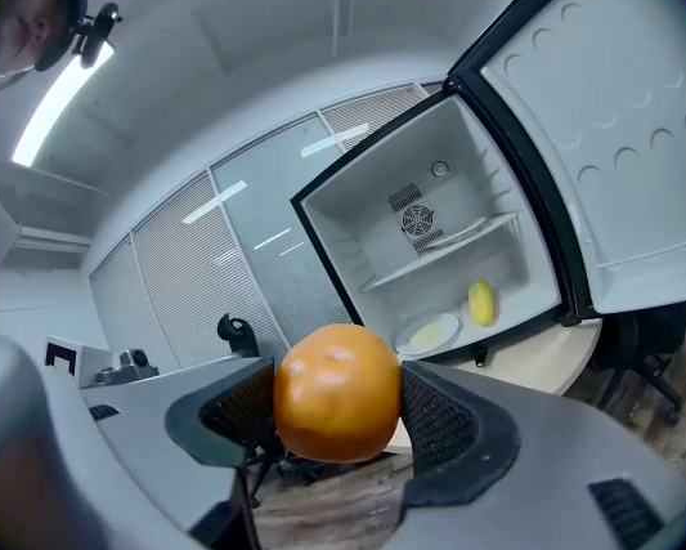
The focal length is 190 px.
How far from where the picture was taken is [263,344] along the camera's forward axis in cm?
137.2

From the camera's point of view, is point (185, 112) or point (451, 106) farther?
point (185, 112)

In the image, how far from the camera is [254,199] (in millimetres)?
1374

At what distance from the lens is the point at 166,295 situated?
53.05 inches

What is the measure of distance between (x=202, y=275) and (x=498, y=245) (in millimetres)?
1793

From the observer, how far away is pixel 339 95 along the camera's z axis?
1397 mm

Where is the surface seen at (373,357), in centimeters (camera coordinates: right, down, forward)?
(1.5, 3.9, 8.8)

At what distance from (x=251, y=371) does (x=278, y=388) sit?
2.0 centimetres

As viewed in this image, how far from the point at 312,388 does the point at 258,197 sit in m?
1.59

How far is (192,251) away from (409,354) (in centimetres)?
173.3

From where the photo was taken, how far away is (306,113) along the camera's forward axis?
137.5 centimetres

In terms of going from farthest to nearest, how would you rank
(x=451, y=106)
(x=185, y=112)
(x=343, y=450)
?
(x=185, y=112)
(x=451, y=106)
(x=343, y=450)

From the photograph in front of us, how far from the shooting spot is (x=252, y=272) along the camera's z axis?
1.37 m

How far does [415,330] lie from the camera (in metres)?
0.45

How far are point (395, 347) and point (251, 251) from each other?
1289 millimetres

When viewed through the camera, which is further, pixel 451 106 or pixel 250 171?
pixel 250 171

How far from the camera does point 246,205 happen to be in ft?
4.50

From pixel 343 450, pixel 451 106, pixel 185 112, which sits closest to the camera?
pixel 343 450

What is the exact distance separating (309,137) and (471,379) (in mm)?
1813

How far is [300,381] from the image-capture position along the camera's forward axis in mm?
79

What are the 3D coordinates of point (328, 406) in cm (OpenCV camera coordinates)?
(-0.6, 5.5, 7.3)

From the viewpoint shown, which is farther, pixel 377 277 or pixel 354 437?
pixel 377 277

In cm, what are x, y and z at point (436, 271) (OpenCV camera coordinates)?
(25.8, -1.0, 50.6)
